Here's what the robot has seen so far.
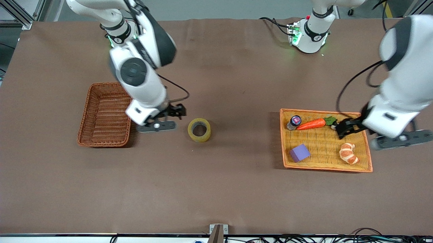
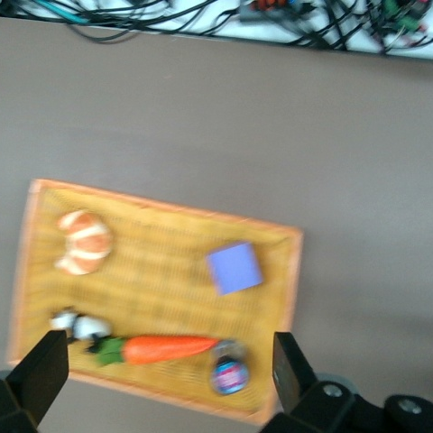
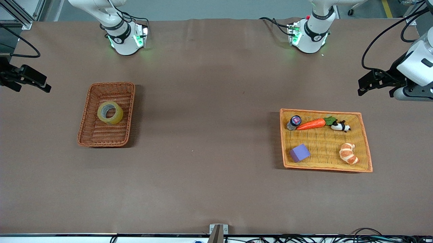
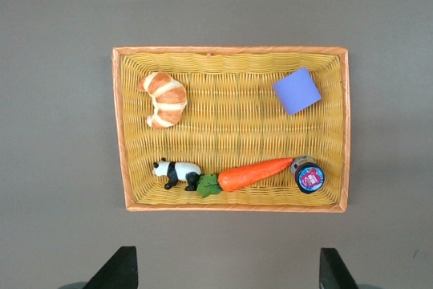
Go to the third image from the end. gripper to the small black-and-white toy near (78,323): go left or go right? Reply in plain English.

left

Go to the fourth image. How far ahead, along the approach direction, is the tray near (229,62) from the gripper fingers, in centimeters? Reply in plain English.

Something like 39.5 cm.

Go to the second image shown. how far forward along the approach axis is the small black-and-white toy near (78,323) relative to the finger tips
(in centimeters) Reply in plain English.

About 37.1 cm along the axis.

